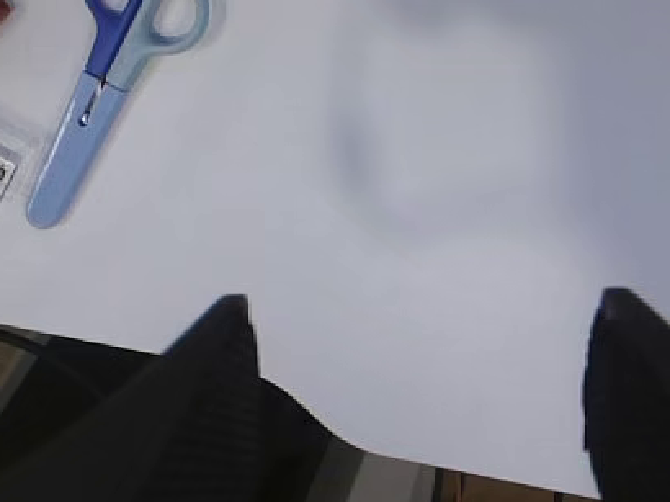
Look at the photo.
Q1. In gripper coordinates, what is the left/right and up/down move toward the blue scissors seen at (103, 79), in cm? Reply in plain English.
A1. The sideways and vertical offset from the gripper's axis to the blue scissors seen at (103, 79) is 11.9 cm to the left and 3.4 cm down.

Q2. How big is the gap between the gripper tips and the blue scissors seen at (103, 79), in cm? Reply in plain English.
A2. The blue scissors seen at (103, 79) lie roughly 23.7 cm from the fingertips.

